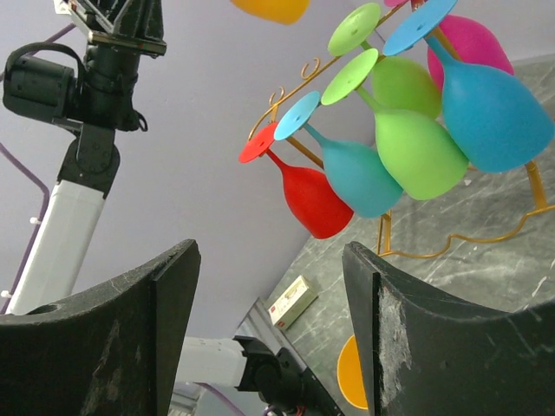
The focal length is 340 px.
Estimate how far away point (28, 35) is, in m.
0.600
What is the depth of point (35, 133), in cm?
63.2
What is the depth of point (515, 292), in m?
0.436
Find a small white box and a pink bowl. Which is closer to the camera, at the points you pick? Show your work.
Small white box: pixel (299, 295), depth ≈ 70.6 cm
Pink bowl: pixel (477, 45), depth ≈ 37.2 cm
Compare the depths: 37.2 < 70.6
Closer: pink bowl
